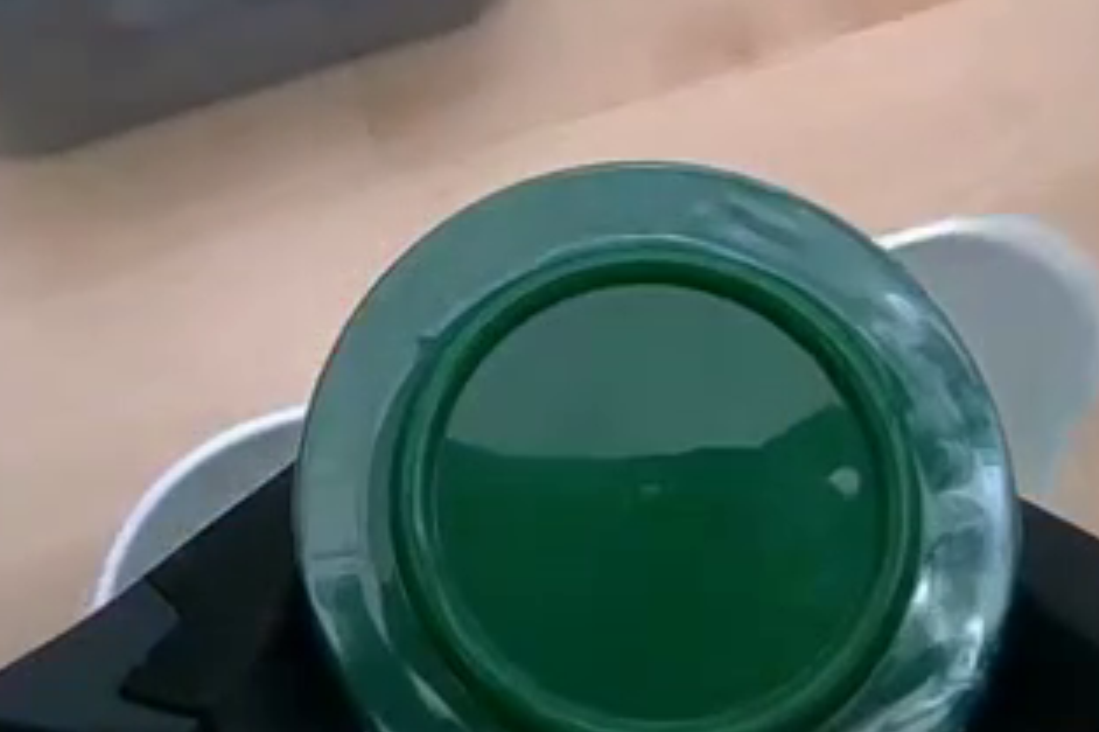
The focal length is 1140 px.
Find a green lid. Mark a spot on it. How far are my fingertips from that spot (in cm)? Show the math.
Where the fingertips would meet: pixel (593, 493), depth ≈ 11.0 cm
Green lid: pixel (656, 513), depth ≈ 7.0 cm
Forward = object depth - fingertip depth = 7.0 - 11.0 = -4.0 cm
Right of the fingertips ≈ 0.0 cm
Down from the fingertips ≈ -0.6 cm
Straight-line distance = √(forward² + right² + down²) = √((-4.0)² + 0.0² + (-0.6)²) = 4.0 cm
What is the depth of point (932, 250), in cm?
19.3
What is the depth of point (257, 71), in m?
0.203
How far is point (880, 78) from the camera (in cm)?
24.6
